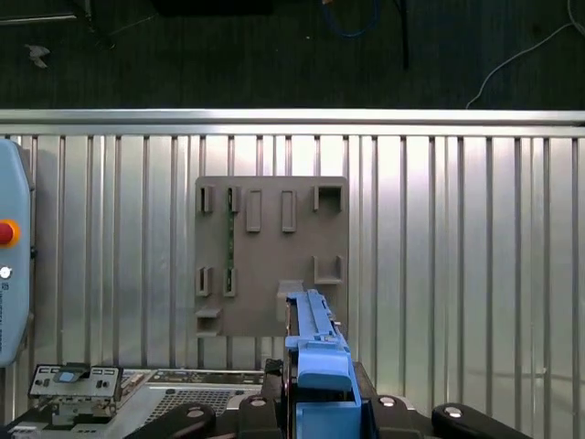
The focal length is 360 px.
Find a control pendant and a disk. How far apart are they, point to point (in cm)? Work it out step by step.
Control pendant: pixel (10, 266), depth ≈ 45.6 cm
Disk: pixel (315, 352), depth ≈ 12.6 cm
Offset in the image plane ≈ 36.8 cm
Depth offset = 45.6 - 12.6 = 33.0 cm
Distance = √(offset in the image plane² + depth offset²) = √(36.8² + 33.0²) = 49.4 cm
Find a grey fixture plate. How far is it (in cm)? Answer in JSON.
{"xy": [269, 252], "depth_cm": 48.6}
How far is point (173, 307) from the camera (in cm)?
49.9
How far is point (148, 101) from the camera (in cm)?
132.1
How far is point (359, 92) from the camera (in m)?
1.310
